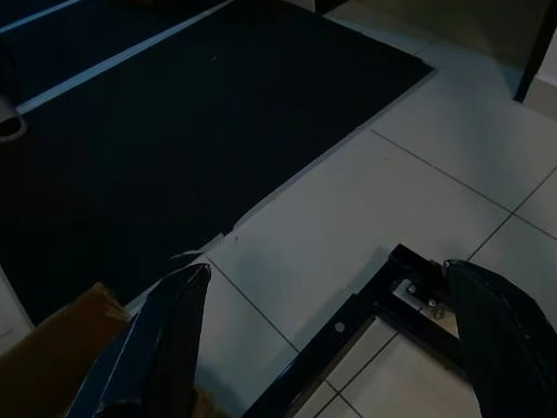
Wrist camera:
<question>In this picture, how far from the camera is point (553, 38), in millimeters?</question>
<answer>990mm</answer>
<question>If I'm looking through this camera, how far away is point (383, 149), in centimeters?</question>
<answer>109.7cm</answer>
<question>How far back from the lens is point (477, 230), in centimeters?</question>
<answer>92.0cm</answer>
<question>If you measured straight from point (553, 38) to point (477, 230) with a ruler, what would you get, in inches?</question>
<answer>19.3in</answer>
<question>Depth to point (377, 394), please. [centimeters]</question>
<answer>75.9cm</answer>
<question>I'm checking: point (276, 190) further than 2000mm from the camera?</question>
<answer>no</answer>
